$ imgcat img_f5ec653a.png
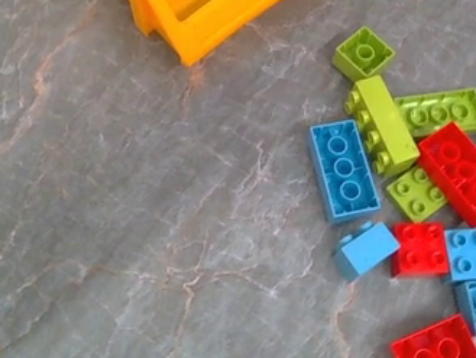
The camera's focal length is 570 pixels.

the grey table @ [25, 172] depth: 39cm
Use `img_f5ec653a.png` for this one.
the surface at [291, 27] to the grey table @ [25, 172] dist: 22cm
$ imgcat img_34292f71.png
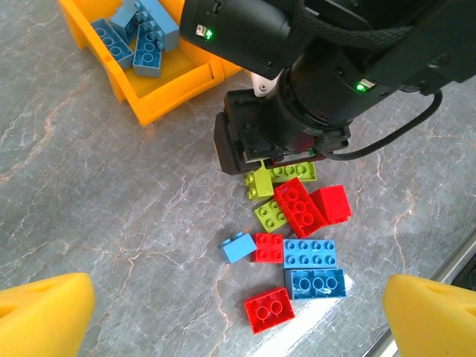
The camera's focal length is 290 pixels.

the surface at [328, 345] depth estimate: 32cm
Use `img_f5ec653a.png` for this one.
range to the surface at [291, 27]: 44cm
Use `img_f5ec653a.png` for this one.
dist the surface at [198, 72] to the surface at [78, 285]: 17cm
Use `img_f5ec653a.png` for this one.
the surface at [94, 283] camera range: 37cm
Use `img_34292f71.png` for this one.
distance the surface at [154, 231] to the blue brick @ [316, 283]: 19cm
